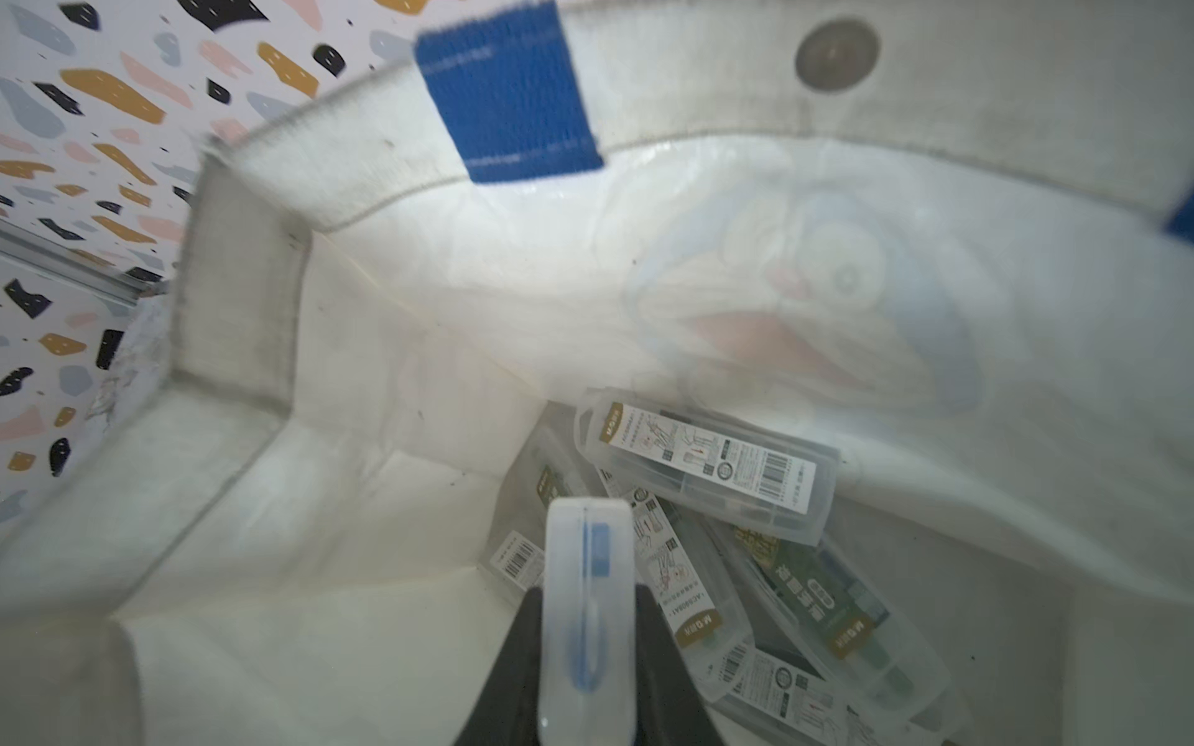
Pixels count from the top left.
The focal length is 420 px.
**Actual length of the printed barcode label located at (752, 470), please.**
around 4.3 inches

